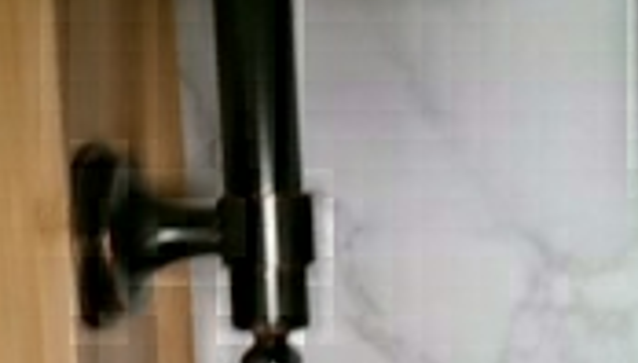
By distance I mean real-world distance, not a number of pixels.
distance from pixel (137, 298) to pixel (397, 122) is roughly 121 millimetres
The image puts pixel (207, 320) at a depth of 385 millimetres.
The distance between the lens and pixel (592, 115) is 370 millimetres.
